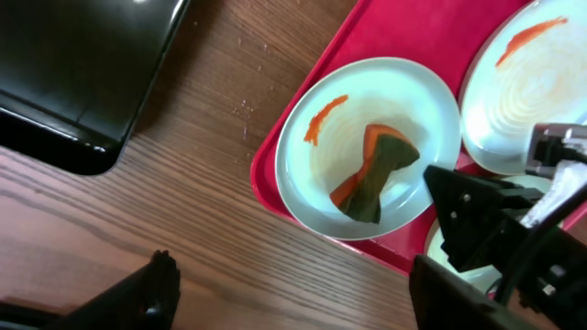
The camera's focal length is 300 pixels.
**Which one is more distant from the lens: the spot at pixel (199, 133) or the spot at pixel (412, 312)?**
The farther one is the spot at pixel (412, 312).

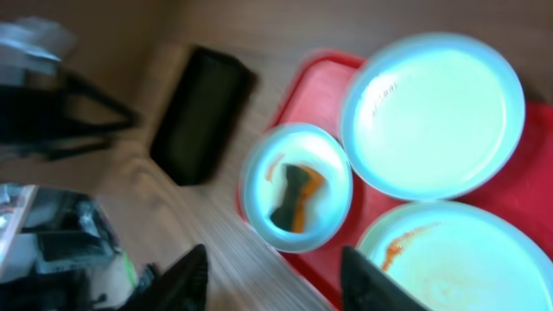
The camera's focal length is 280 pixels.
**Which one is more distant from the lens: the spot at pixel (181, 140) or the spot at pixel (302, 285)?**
The farther one is the spot at pixel (181, 140).

